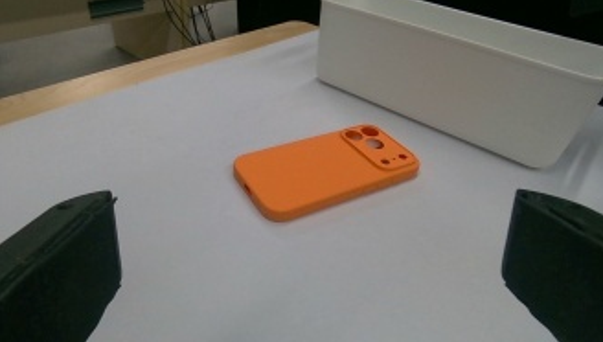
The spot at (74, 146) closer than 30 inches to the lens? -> yes
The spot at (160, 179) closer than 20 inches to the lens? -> yes
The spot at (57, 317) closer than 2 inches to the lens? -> no
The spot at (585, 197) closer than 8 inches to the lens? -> no
